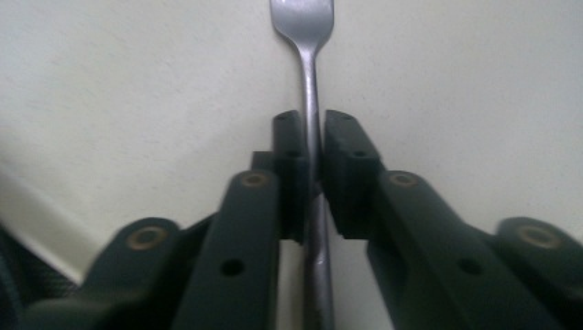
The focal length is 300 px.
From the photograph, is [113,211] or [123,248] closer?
[123,248]

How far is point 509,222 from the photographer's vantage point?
2.54 inches

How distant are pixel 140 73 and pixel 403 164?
0.101 meters

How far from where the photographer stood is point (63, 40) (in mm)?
100

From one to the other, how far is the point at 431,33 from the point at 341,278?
0.101 metres

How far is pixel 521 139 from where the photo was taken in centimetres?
12.1

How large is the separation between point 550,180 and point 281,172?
0.117 meters

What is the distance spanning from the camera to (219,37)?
0.347 ft

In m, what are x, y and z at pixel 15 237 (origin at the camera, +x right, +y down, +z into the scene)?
(-0.086, 0.022, 0.092)

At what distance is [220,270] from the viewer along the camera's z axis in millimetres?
52

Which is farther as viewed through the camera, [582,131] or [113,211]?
[582,131]

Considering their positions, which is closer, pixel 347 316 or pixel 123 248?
pixel 123 248

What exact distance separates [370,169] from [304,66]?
4.9 centimetres

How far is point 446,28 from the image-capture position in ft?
0.384

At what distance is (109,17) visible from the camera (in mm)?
101

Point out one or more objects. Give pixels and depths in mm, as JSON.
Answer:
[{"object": "tray", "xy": [446, 103], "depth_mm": 117}, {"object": "fork", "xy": [312, 83], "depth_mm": 107}]

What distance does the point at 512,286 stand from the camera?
48 millimetres

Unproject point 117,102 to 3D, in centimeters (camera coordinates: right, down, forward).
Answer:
(-6.0, -2.2, 10.2)
